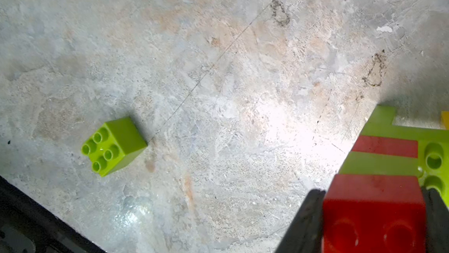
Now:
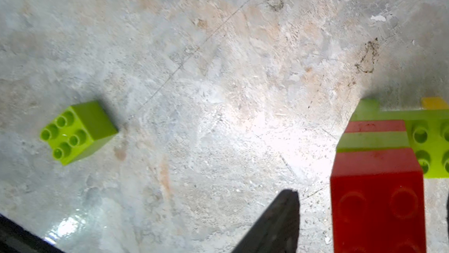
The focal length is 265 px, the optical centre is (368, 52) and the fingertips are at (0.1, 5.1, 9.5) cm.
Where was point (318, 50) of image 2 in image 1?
[325, 64]
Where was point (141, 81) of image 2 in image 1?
[165, 98]
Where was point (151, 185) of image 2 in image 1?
[177, 195]
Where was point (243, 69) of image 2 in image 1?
[254, 84]
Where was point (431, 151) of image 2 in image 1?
[445, 178]
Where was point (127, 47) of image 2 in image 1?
[152, 66]
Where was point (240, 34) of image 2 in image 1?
[250, 50]
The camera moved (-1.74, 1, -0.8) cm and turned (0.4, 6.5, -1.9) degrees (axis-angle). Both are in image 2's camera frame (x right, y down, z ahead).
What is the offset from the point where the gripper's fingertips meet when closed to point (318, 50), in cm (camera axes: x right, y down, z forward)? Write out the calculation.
Match in image 1: (325, 64)
Lens distortion: small
Without the rotation = (325, 64) rotated by (-0.4, -6.5, 1.9) degrees = (293, 64)
Shift in x = 293 - 318 = -25 px
Pixels from centre = 293 - 368 = -75 px
Depth = (focal length · move right - pixels from centre · move ahead) / shift = (265 · (-1.74) - (-75) · (-0.8)) / (-25) = (-461.1 - 60) / (-25) = -521.1 / (-25) = 20.8 cm
Right of the camera = (x - centre x) · depth / focal length = (318 - 368) · 20.8 / 265 = -3.9 cm
Down from the camera = (y - centre y) · depth / focal length = (50 - 52) · 20.8 / 265 = -0.2 cm
Offset = (right, down, depth) - fingertips = (-3.9, -0.2, 20.8) - (0.1, 5.1, 9.5) = (-4.0, -5.3, 11.3) cm
Between the fingers? no
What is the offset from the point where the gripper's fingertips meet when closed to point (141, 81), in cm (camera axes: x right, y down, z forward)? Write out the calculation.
Match in image 1: (165, 98)
Lens distortion: small
Without the rotation = (165, 98) rotated by (-0.4, -6.5, 1.9) degrees = (111, 97)
Shift in x = 111 - 141 = -30 px
Pixels from centre = 111 - 368 = -257 px
Depth = (focal length · move right - pixels from centre · move ahead) / shift = (265 · (-1.74) - (-257) · (-0.8)) / (-30) = (-461.1 - 205.6) / (-30) = -666.7 / (-30) = 22.2 cm
Right of the camera ≈ -19.2 cm
Down from the camera ≈ 2.3 cm
Offset = (right, down, depth) - fingertips = (-19.2, 2.3, 22.2) - (0.1, 5.1, 9.5) = (-19.3, -2.8, 12.7) cm
Between the fingers? no
